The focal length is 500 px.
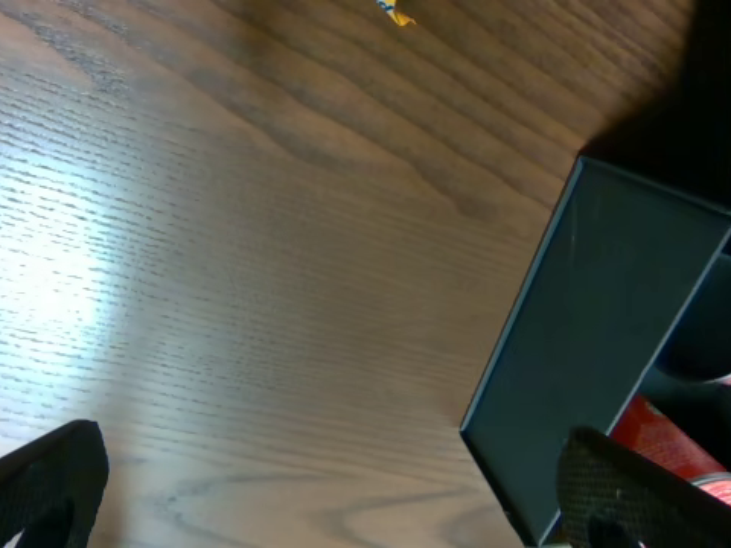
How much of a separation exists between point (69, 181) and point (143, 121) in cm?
3.8

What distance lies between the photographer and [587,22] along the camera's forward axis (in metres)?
0.21

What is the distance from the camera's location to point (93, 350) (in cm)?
22.0

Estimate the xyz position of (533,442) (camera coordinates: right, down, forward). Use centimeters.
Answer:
(8.5, 8.6, 25.8)

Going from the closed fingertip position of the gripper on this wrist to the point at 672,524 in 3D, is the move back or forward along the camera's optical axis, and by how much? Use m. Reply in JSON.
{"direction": "back", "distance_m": 0.027}

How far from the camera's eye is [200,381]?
24.5 cm

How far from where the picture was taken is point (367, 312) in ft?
0.83

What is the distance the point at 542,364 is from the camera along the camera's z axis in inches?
10.16

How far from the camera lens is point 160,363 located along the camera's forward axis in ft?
0.77

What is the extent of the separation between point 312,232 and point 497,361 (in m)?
0.14

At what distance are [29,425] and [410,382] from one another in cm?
19.9

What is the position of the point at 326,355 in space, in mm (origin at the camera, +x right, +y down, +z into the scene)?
(-21, 43, 259)

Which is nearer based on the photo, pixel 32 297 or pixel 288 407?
pixel 32 297

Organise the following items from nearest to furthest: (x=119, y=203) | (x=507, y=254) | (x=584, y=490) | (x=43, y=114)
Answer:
1. (x=584, y=490)
2. (x=43, y=114)
3. (x=119, y=203)
4. (x=507, y=254)

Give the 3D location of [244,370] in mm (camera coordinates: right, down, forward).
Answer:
(-62, 50, 250)

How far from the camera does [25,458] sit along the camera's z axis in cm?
7.1

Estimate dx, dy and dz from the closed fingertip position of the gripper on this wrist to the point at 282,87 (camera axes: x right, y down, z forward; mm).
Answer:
(-24, -106, 96)

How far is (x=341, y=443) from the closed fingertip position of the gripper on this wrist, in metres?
0.21

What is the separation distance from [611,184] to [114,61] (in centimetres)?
21.1

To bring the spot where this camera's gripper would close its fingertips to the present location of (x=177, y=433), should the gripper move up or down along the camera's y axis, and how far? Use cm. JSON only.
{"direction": "down", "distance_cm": 5.1}

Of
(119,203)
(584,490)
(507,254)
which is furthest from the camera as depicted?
(507,254)

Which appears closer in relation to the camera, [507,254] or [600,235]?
[600,235]

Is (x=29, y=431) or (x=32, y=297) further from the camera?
(x=29, y=431)

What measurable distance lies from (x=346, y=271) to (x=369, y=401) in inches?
3.43

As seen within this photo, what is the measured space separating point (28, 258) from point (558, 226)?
24.5cm

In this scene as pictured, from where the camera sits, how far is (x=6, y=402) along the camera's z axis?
0.22m

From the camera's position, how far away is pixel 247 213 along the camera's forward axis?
0.21 meters
